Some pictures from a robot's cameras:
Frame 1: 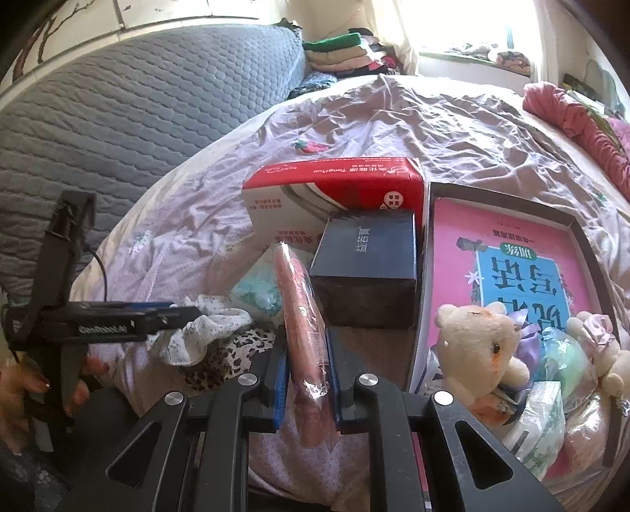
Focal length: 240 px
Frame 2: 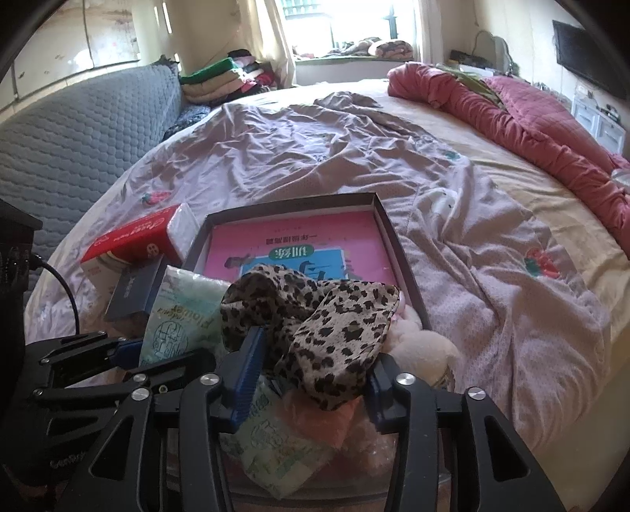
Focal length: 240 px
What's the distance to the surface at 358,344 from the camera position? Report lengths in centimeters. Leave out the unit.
9.3
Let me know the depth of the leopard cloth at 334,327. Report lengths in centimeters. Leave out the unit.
10.5
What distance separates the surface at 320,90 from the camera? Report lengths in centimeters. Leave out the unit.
113.2
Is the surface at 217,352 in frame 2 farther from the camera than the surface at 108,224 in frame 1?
No.
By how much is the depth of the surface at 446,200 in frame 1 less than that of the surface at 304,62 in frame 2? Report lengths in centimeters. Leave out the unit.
176.6
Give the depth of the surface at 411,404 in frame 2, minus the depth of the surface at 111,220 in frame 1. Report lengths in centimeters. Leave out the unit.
-37.8
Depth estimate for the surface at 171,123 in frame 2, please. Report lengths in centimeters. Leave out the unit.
113.3
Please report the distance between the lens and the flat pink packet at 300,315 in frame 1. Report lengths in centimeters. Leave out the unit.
9.9
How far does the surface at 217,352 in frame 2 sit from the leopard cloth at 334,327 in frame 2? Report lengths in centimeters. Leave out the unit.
7.2
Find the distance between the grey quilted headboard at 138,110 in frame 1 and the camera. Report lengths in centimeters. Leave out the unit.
44.7
